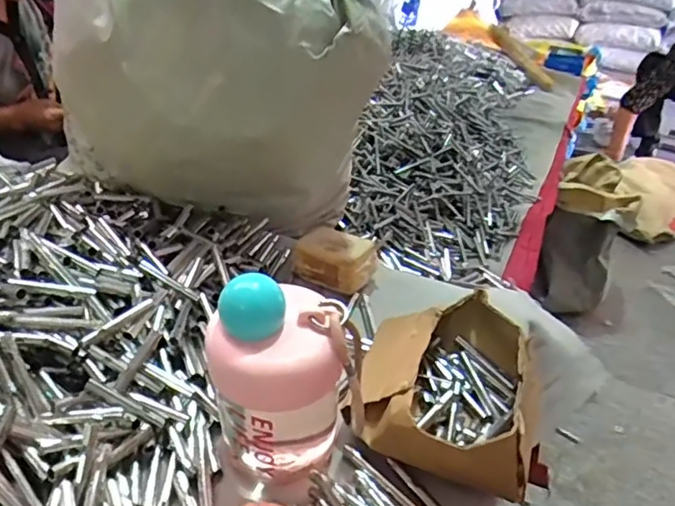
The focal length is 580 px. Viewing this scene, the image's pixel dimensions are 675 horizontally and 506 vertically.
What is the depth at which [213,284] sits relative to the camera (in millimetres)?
594

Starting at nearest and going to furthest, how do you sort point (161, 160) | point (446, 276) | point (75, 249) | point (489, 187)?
point (75, 249)
point (161, 160)
point (446, 276)
point (489, 187)

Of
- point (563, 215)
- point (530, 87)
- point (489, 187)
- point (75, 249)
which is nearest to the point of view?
point (75, 249)

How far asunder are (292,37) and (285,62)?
0.086ft

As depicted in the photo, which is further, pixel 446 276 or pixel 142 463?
pixel 446 276

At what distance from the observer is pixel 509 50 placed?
2.31m

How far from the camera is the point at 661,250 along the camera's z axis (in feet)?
7.02

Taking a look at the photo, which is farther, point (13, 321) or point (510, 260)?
point (510, 260)

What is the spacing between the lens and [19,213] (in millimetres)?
560

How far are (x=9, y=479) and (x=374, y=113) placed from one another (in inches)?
36.62

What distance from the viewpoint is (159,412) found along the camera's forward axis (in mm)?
440

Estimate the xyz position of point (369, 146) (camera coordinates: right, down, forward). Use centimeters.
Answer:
(5.9, -19.9, 107.7)

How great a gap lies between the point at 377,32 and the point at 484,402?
0.34 metres

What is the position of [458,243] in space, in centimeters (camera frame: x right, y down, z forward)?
(22.8, -1.8, 108.7)

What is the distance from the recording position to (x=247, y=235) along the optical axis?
0.68 metres

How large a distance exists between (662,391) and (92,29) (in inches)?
61.18

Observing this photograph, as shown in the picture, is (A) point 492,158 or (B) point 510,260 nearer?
(B) point 510,260

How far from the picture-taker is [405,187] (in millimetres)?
1068

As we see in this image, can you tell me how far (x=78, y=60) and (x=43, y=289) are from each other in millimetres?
254

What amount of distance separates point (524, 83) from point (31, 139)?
1693 millimetres

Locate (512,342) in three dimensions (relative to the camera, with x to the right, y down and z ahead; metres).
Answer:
(0.160, 0.082, 0.526)

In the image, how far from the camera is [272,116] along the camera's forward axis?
1.851 ft

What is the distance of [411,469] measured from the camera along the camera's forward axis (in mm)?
422
